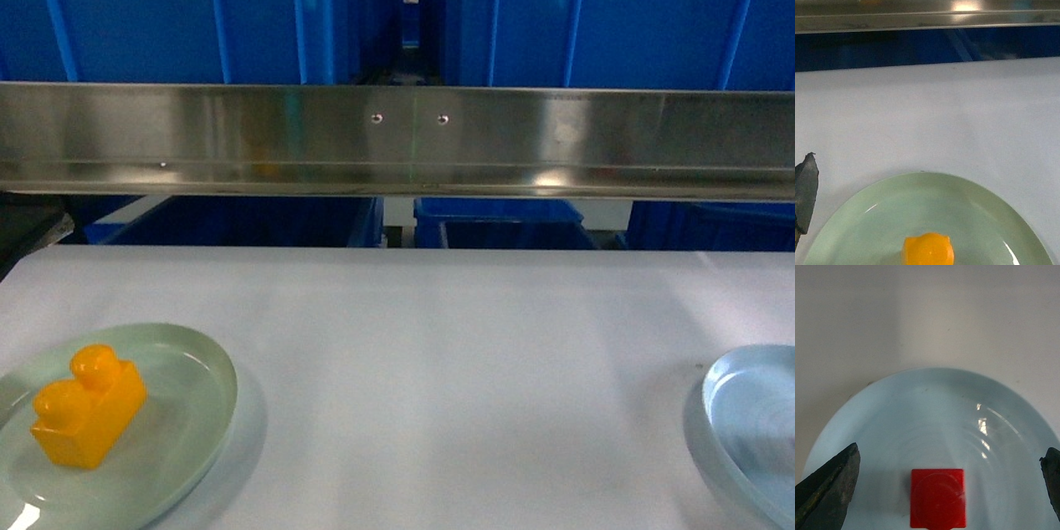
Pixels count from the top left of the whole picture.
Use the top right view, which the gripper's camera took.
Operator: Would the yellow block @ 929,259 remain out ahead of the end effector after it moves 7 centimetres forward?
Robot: No
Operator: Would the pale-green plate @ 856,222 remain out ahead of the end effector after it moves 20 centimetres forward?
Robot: No
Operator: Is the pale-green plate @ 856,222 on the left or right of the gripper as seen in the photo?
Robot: Left
